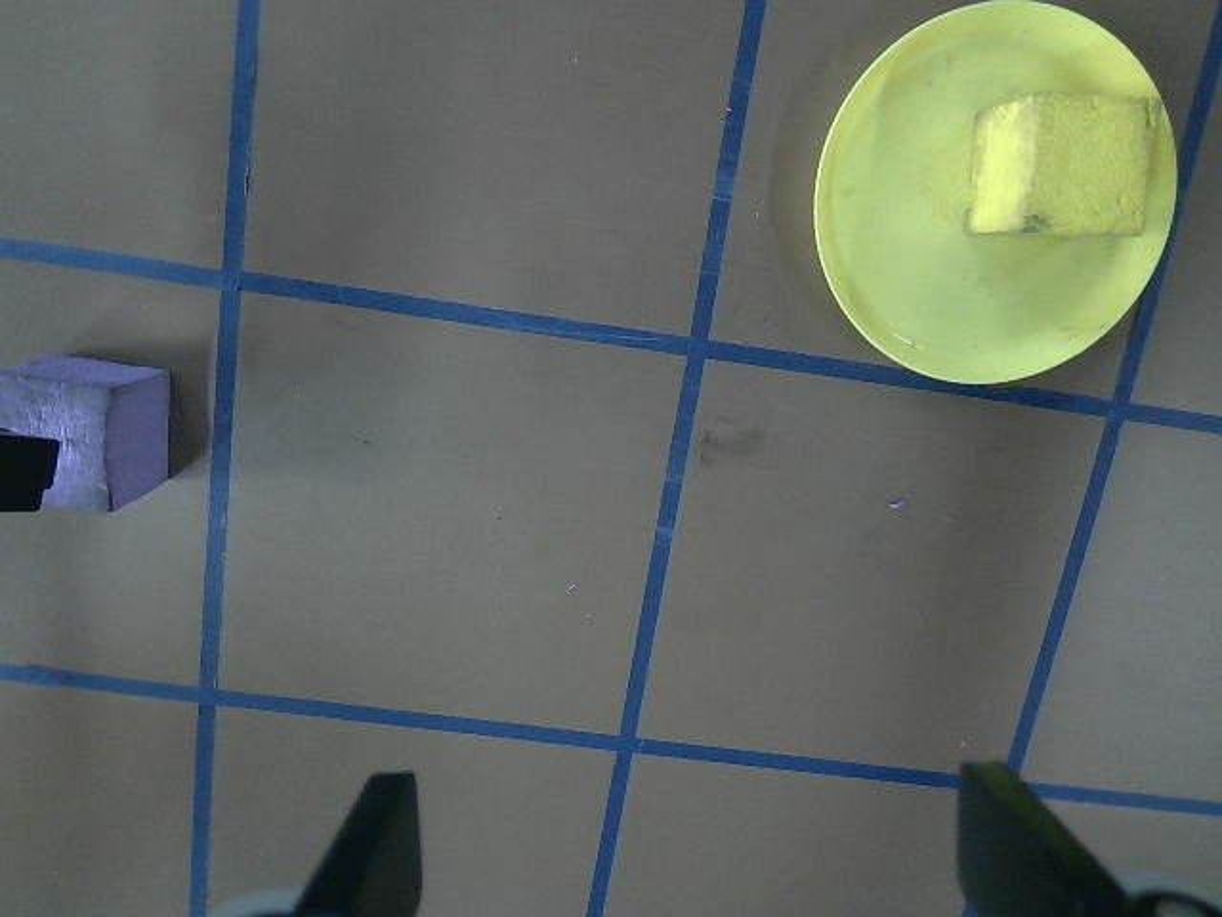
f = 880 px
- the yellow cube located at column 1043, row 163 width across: 0.077 meters.
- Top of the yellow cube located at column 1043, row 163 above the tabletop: 0.064 meters.
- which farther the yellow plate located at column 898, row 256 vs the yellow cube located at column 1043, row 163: The yellow plate.
